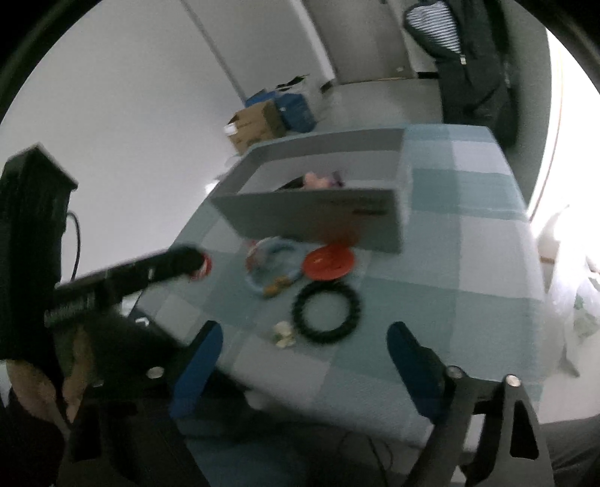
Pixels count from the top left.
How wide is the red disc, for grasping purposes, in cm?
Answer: The red disc measures 4.2 centimeters across.
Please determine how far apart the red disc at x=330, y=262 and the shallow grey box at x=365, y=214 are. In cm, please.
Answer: distance from the red disc at x=330, y=262 to the shallow grey box at x=365, y=214 is roughly 4.9 centimeters
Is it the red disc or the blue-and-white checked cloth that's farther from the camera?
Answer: In terms of distance to the camera, between the red disc and the blue-and-white checked cloth the larger belongs to the red disc.
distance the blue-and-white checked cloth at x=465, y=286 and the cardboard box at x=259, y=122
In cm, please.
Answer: Measured in 3D, the distance from the blue-and-white checked cloth at x=465, y=286 to the cardboard box at x=259, y=122 is 116.2 centimeters.
